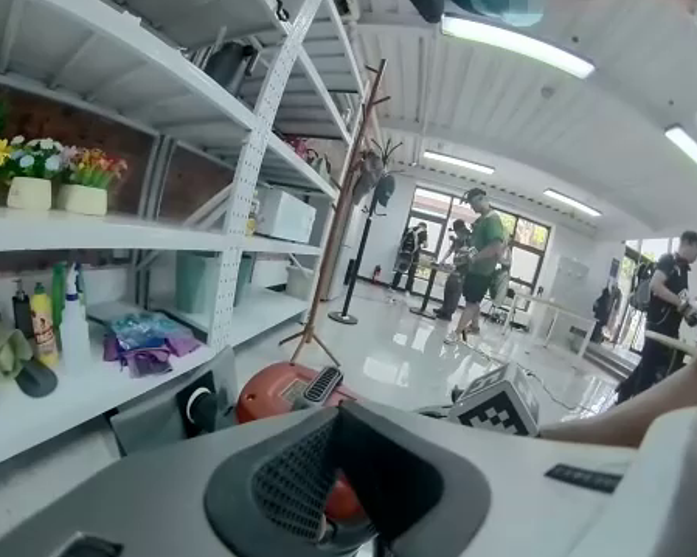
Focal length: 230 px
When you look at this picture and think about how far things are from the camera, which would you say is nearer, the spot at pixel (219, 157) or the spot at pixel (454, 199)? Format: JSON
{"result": "spot at pixel (219, 157)"}

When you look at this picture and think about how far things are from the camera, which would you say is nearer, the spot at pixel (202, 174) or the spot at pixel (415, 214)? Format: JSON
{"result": "spot at pixel (202, 174)"}

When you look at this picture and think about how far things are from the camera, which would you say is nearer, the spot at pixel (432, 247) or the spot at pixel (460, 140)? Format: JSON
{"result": "spot at pixel (460, 140)"}

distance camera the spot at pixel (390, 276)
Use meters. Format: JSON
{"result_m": 4.73}

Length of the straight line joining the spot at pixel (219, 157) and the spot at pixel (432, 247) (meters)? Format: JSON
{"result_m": 4.11}

